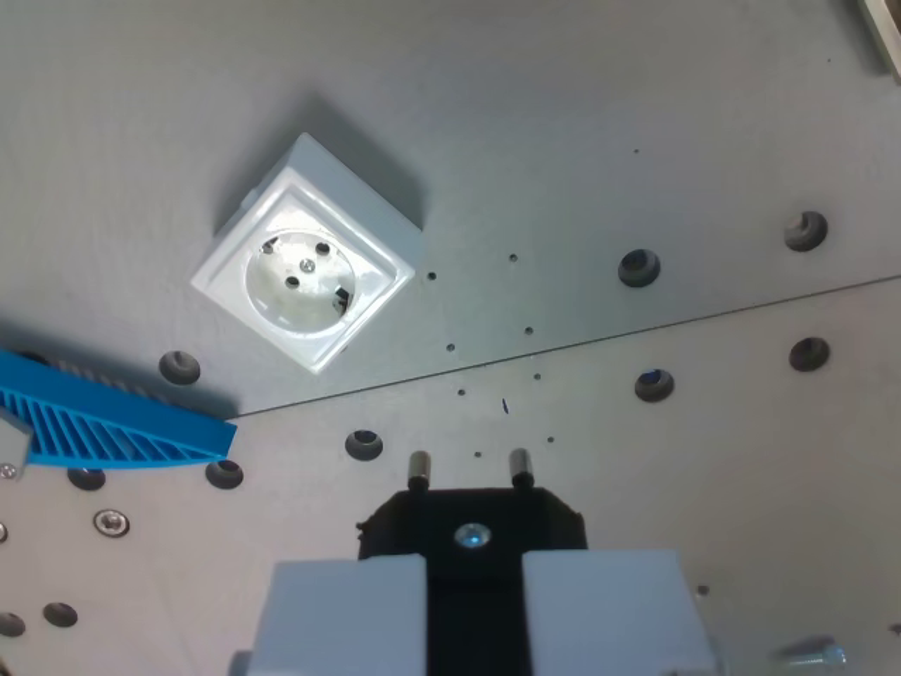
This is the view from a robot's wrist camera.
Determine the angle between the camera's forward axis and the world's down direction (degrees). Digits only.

28

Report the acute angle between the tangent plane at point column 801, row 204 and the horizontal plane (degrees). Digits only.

0

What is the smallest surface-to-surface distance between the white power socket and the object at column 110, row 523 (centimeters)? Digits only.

15

